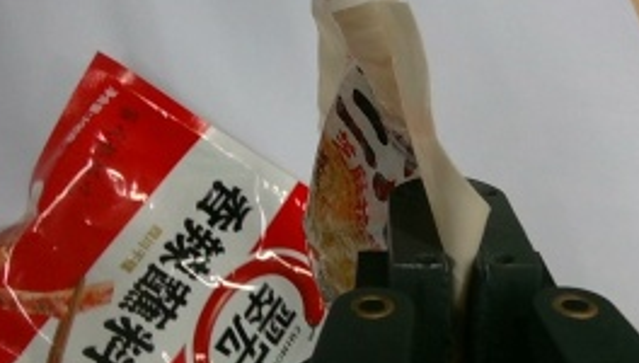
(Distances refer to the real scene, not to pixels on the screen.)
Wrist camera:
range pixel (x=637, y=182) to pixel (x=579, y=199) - 51 mm
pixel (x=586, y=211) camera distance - 329 mm
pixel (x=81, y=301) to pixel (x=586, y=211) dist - 298 mm
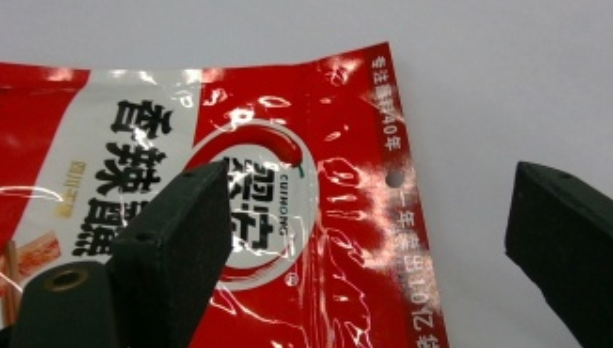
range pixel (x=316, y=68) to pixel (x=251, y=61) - 39 mm
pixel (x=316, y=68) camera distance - 215 mm
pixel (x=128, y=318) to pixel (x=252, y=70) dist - 171 mm
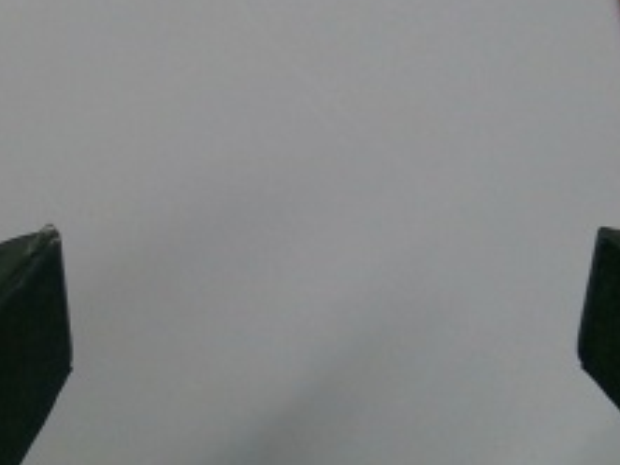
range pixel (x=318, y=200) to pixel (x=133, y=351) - 77 mm
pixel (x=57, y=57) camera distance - 251 mm
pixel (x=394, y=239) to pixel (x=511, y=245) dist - 36 mm
